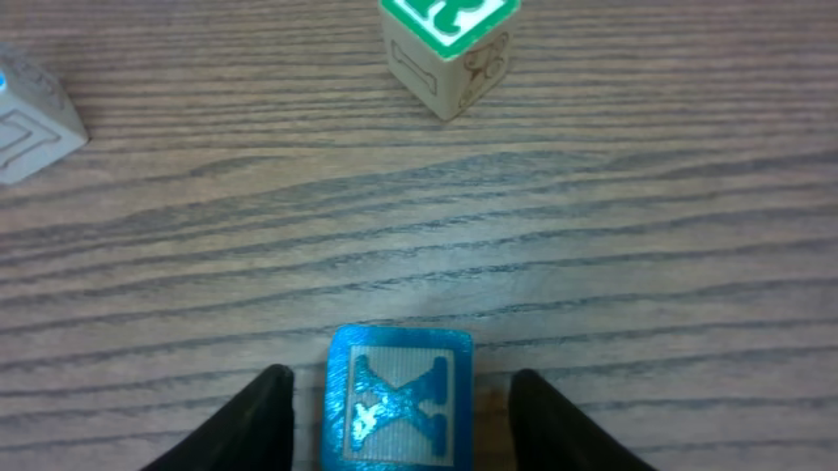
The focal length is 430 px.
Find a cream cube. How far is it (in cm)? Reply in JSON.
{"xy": [447, 34], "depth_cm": 11.4}
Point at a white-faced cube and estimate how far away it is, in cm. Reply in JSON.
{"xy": [42, 130], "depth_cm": 13.0}
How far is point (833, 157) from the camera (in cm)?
12.9
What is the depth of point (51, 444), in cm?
11.6
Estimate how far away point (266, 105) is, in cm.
14.5
